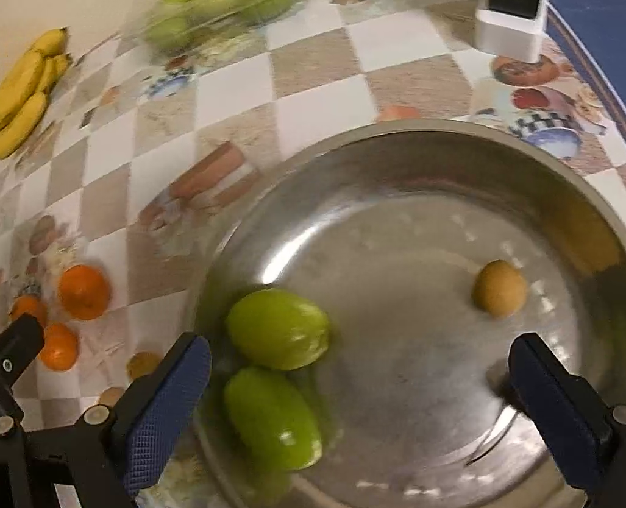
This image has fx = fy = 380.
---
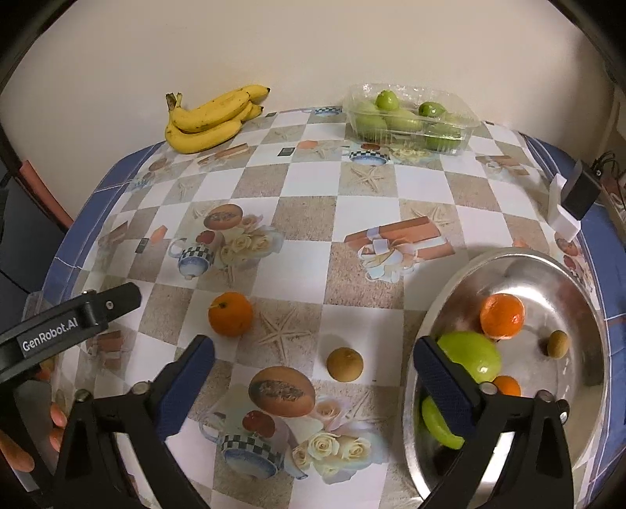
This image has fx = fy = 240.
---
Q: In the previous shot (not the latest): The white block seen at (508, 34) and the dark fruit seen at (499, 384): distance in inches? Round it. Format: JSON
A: {"answer_in": 9}
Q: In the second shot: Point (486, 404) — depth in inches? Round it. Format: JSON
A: {"answer_in": 2}
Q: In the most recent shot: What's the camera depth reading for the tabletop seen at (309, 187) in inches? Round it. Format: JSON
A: {"answer_in": 10}
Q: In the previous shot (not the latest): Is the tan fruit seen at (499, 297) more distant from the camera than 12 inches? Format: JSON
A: {"answer": false}
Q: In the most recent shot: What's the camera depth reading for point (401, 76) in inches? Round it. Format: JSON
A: {"answer_in": 12}
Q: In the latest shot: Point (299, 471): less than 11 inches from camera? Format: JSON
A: {"answer": true}
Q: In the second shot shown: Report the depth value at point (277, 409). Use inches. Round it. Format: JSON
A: {"answer_in": 6}
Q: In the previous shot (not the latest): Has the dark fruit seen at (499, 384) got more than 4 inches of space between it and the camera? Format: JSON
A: {"answer": true}
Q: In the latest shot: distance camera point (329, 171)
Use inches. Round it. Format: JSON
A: {"answer_in": 11}
